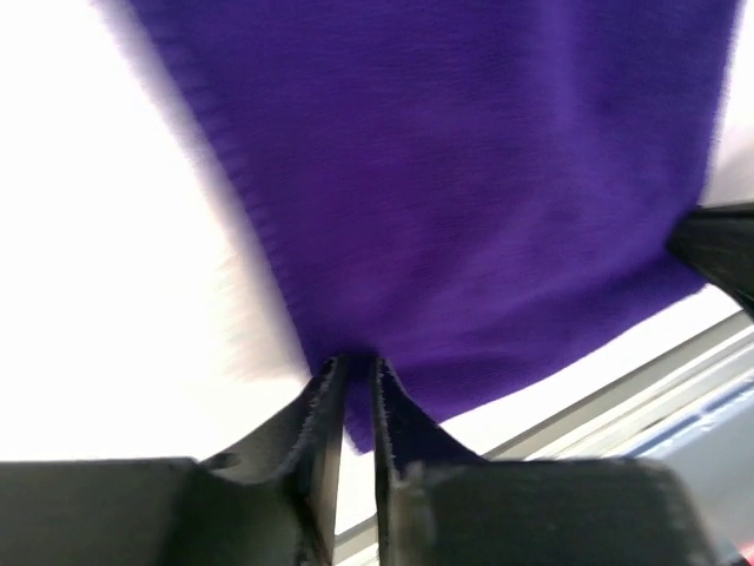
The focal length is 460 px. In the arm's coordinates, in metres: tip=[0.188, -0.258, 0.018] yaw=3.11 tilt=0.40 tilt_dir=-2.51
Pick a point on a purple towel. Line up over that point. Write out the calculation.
Purple towel: pixel (464, 177)
Going straight down, the gripper lands at: (354, 352)
Gap right in the image ≈ 0.034 m
Gap up in the image ≈ 0.056 m
Image right, in the arm's axes = (cos(yaw), sin(yaw)) = (cos(3.11), sin(3.11)) = (-1.000, 0.032)
Image up, in the arm's axes = (-sin(yaw), cos(yaw)) = (-0.032, -1.000)
Move = gap right × image right + gap up × image up = 0.034 × (-1.000, 0.032) + 0.056 × (-0.032, -1.000) = (-0.036, -0.055) m
Target = tip + move = (0.188, -0.258) + (-0.036, -0.055) = (0.152, -0.313) m
Length of the move = √((-0.036)² + (-0.055)²) = 0.066 m
Lined up already (within 0.02 m)? 0.066 ≥ 0.02, so no
